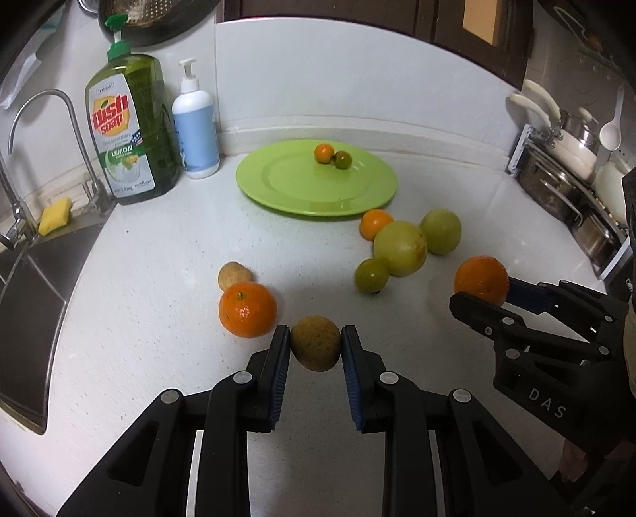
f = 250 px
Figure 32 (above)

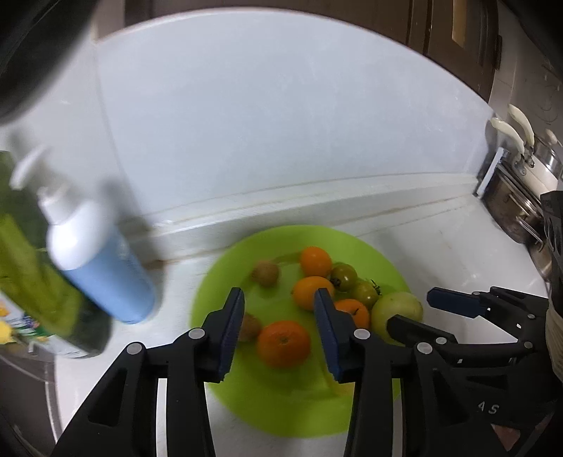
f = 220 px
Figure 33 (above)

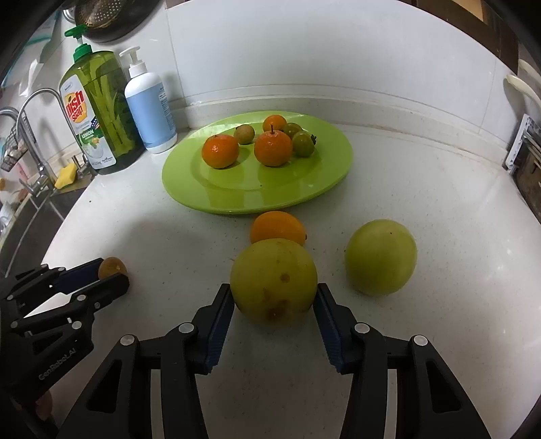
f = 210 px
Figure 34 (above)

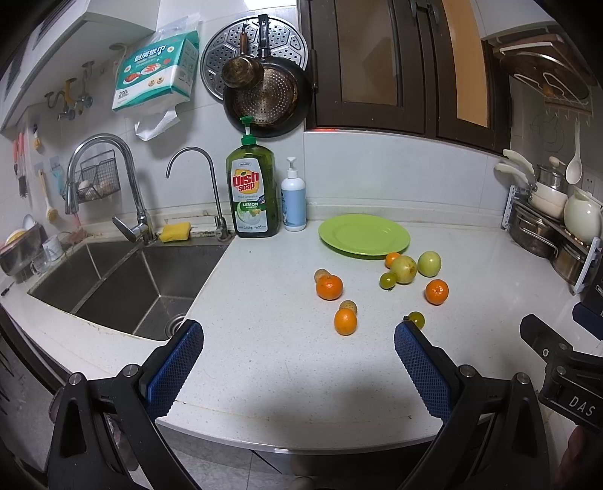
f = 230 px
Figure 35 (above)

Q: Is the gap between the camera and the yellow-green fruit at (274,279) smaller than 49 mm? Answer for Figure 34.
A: no
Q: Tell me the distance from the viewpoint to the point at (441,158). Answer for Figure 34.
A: 238 mm from the camera.
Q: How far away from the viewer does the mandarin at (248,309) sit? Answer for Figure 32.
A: That's 156 mm.
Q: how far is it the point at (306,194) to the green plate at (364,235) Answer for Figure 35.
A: Roughly 203 mm.
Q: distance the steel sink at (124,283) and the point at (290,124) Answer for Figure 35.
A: Roughly 641 mm.
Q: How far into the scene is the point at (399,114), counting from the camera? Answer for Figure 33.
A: 203 mm.
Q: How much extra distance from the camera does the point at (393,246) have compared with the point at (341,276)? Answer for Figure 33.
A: It's 67 mm deeper.
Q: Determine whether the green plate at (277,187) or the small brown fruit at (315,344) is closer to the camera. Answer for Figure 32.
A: The small brown fruit, by the look of it.
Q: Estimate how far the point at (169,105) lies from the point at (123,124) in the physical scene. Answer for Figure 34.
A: approx 103 mm
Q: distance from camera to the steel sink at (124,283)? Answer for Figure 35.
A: It's 540 mm away.
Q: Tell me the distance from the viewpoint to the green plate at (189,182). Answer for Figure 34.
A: I'd estimate 200 mm.
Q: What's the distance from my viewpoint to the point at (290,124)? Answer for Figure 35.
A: Roughly 520 mm.
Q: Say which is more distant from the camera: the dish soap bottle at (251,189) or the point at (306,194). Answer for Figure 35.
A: Probably the point at (306,194).
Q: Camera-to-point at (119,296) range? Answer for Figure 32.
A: 186 mm or so.
